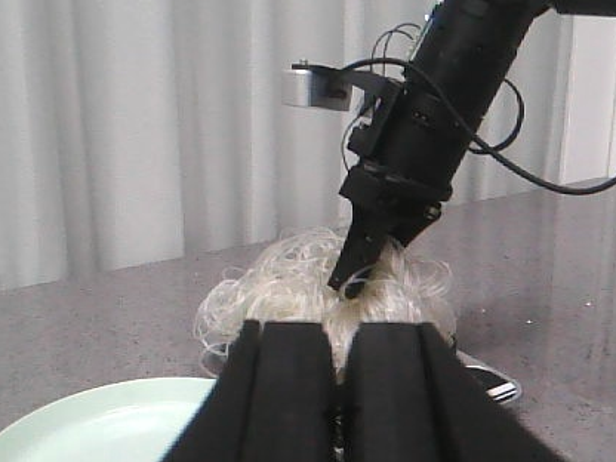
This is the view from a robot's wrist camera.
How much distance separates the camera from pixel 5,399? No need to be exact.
53 cm

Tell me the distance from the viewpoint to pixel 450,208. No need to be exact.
103 cm

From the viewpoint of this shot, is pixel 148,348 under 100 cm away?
Yes

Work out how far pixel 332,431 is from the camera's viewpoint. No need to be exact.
9 cm

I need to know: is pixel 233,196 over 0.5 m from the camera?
Yes

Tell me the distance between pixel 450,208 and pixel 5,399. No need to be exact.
67 cm

